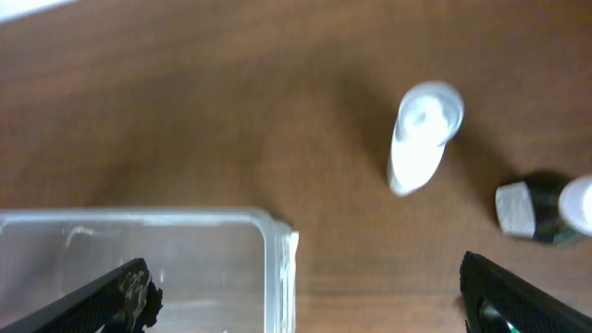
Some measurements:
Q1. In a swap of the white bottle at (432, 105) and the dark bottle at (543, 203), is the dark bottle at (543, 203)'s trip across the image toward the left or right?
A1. Left

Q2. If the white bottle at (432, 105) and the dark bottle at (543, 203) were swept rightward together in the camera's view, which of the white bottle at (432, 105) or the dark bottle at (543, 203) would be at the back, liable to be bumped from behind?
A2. The white bottle

